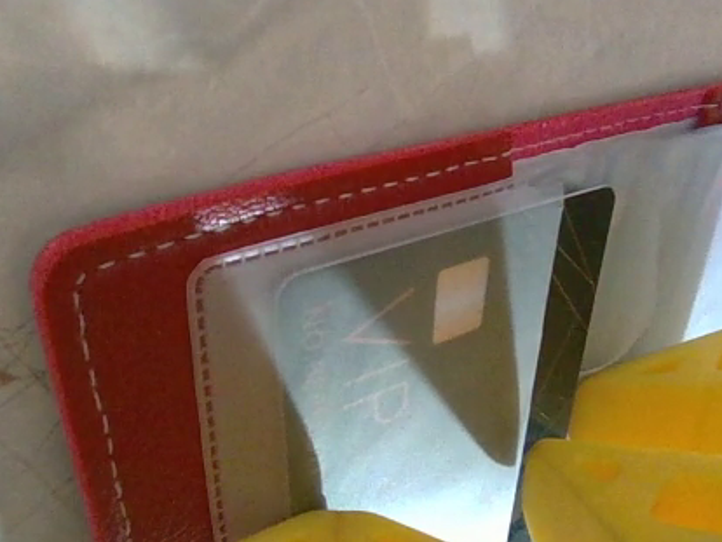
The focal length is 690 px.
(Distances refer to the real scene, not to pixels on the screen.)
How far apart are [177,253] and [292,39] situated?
2.4cm

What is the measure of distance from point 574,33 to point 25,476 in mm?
84

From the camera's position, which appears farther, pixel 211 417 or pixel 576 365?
pixel 576 365

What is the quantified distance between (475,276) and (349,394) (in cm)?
2.3

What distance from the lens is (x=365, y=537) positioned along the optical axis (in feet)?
0.262

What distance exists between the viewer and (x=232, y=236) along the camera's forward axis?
68 mm

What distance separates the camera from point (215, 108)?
2.57 inches

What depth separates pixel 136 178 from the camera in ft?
0.208

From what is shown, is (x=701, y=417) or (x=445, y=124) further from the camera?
(x=701, y=417)

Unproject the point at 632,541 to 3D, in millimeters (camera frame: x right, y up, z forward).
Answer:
(32, -32, 80)

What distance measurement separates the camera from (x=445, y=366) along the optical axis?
0.093 m

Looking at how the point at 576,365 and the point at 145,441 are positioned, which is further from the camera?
the point at 576,365

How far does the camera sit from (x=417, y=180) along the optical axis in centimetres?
7.9

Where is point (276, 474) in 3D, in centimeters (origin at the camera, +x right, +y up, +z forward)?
(-1.0, -2.5, 8.3)

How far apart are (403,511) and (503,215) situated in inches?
1.80

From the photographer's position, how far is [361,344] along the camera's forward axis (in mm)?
83

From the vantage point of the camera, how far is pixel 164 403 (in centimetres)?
7.0

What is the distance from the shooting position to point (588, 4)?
0.293ft

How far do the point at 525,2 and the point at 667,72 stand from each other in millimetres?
35

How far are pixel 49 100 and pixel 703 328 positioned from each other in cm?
12.6

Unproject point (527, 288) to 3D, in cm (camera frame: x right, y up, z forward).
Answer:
(2.3, -0.2, 9.7)

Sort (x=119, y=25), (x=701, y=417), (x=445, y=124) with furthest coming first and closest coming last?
(x=701, y=417)
(x=445, y=124)
(x=119, y=25)

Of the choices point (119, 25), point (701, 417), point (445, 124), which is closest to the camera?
point (119, 25)
